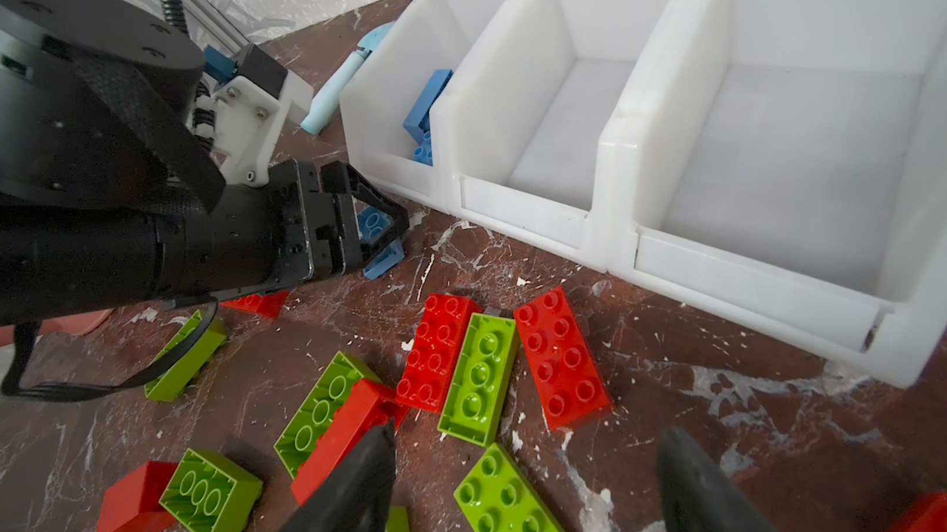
**The blue plastic lego brick at pixel (x=415, y=124) and the studs-up blue brick at pixel (x=373, y=221): distance? A rough figure will do.**
Approx. 0.09 m.

**Across, is the red lego at pixel (x=567, y=379) bigger than 0.02 m? (yes/no)**
Yes.

